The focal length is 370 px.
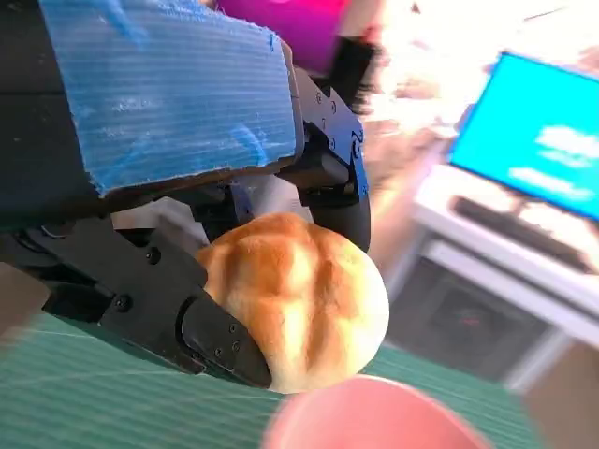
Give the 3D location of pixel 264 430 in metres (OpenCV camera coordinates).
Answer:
(-0.031, 0.187, 0.333)

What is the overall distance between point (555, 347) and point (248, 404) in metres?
1.194

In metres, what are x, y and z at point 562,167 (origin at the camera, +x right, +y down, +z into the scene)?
(0.748, -0.167, 1.027)

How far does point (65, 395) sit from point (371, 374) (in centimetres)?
32.1

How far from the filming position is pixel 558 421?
1654 mm

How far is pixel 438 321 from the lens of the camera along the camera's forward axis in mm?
1263

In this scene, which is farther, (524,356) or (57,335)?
(524,356)

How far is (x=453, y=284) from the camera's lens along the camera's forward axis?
3.942 ft

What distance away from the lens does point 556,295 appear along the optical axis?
946 mm

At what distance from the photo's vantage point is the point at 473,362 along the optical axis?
49.54 inches

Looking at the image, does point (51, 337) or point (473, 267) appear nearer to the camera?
point (51, 337)

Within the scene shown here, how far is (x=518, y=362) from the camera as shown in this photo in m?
1.227

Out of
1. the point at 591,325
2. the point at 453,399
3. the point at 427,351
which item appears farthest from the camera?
the point at 427,351

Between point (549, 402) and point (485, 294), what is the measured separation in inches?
40.94

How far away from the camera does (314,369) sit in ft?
0.364

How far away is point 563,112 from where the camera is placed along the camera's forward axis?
3.213 feet

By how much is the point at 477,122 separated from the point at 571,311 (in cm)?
56.2

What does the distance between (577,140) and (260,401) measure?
110.0 centimetres

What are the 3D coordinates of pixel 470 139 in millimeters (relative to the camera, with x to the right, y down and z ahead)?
(504, -255, 1070)

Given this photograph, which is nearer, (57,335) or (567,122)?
(57,335)

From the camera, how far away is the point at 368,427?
294 mm

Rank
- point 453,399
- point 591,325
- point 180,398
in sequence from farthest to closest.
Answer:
point 591,325, point 453,399, point 180,398

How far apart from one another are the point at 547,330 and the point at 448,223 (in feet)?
1.832
